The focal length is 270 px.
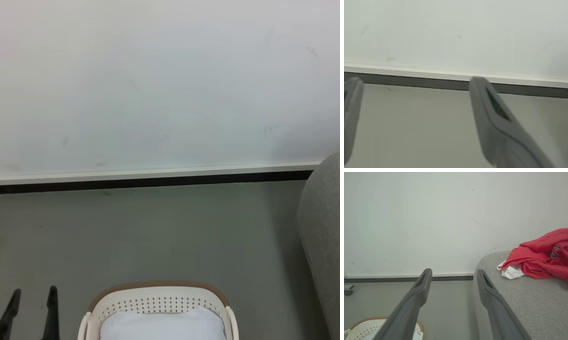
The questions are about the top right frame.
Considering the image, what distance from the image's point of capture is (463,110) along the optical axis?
0.840 m

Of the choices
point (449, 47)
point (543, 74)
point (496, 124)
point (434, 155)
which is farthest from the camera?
point (543, 74)

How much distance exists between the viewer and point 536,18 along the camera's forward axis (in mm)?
788

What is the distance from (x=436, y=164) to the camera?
671mm

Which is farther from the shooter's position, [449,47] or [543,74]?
[543,74]

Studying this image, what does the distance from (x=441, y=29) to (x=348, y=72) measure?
320 mm

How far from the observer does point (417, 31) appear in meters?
0.756

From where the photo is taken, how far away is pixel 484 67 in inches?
34.29

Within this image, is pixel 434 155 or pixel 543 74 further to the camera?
pixel 543 74

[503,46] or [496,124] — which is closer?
[496,124]

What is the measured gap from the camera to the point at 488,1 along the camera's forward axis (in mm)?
733

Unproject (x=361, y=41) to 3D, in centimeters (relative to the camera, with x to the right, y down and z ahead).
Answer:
(-27.6, -12.4, 74.7)

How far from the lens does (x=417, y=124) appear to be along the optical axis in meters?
0.756

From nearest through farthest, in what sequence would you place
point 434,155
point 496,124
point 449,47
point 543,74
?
point 496,124 < point 434,155 < point 449,47 < point 543,74

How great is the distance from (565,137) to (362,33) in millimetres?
660

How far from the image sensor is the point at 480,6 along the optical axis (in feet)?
2.427

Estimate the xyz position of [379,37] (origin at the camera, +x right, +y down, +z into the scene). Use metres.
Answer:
(-0.221, -0.135, 0.750)

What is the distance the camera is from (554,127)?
33.94 inches

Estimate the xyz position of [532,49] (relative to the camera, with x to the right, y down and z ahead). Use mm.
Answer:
(231, -106, 854)

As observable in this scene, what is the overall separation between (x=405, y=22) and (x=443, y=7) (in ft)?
0.370

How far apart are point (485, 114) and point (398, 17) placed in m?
0.679

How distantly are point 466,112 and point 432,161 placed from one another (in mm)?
212

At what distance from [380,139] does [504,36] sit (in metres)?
0.459
